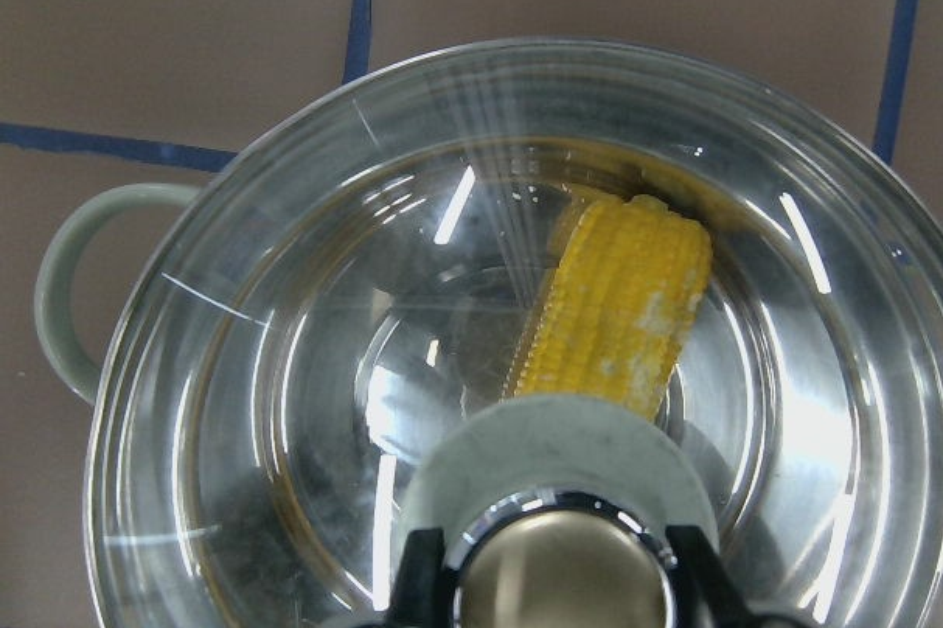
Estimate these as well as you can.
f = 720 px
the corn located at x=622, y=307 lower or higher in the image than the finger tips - higher
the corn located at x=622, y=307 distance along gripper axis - 8.6 centimetres
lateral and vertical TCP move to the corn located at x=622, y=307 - 2.8 centimetres right; 5.1 centimetres up
